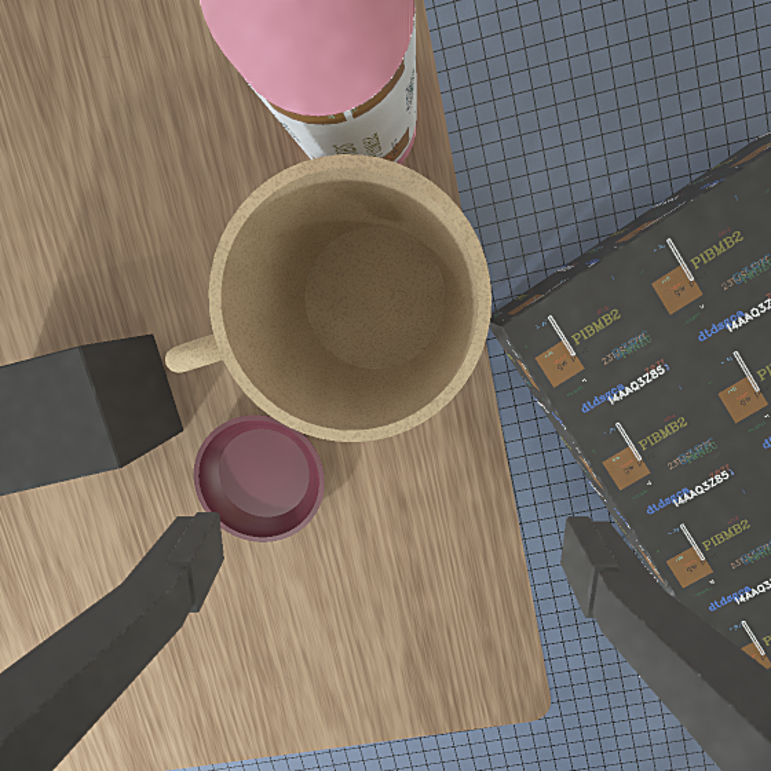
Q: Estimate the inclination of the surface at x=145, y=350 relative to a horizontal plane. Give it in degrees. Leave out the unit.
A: 90
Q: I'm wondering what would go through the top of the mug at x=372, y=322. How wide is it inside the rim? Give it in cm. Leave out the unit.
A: 8.2
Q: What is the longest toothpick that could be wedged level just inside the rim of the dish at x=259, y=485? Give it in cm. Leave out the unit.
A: 6.4
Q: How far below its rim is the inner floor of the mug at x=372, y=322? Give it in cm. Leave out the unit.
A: 10.4
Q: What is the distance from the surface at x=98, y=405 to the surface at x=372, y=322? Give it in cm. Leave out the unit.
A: 13.0
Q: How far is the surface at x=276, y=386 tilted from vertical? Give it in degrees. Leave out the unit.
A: 0
